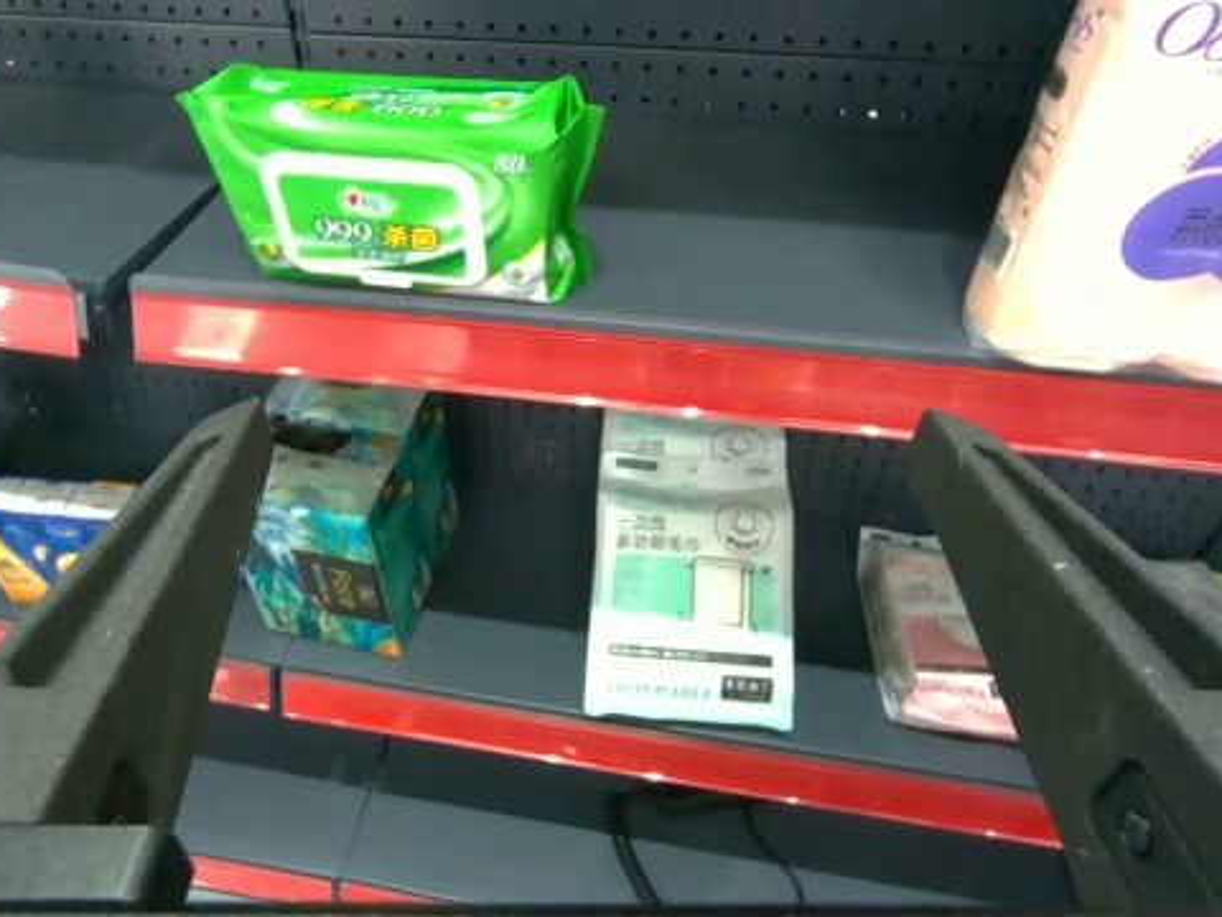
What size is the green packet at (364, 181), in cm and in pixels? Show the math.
True size ≈ 17.7 cm
Edges: (219, 176), (580, 190)
Size in pixels = √((580 − 219)² + (190 − 176)²) = 361 px
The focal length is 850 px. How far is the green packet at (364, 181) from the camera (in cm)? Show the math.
Distance from the camera = focal length × true size ÷ size in pixels = 850 × 17.7 ÷ 361 = 41.7 cm
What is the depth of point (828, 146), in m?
0.59
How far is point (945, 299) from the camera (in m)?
0.46
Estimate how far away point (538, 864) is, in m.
0.91
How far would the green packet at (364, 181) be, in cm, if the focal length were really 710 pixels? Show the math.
Distance from the camera = focal length × true size ÷ size in pixels = 710 × 17.7 ÷ 361 = 34.8 cm
